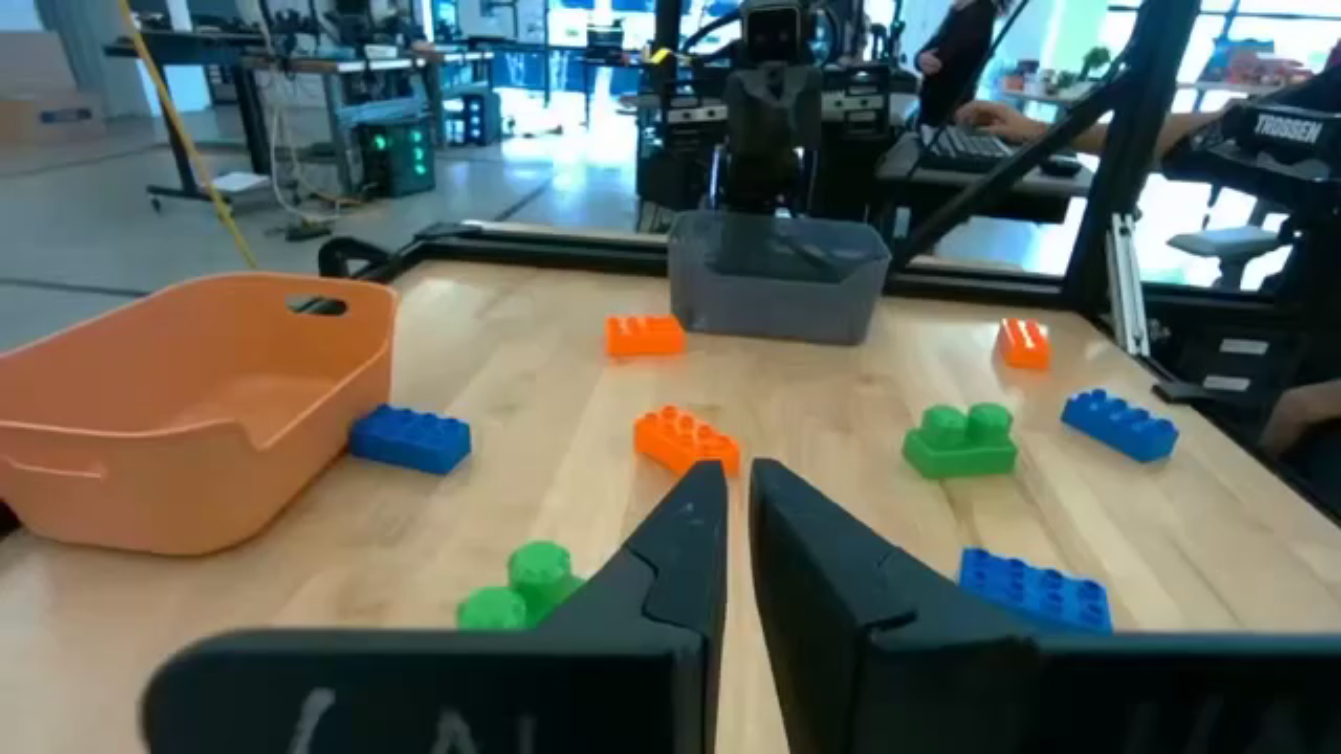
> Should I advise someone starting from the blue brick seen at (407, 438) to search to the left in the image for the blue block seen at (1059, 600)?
No.
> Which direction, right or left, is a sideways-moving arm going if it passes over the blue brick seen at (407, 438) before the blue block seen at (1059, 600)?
Right.
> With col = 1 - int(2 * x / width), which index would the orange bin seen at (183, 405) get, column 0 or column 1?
Column 1.
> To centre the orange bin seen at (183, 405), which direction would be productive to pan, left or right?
Left.
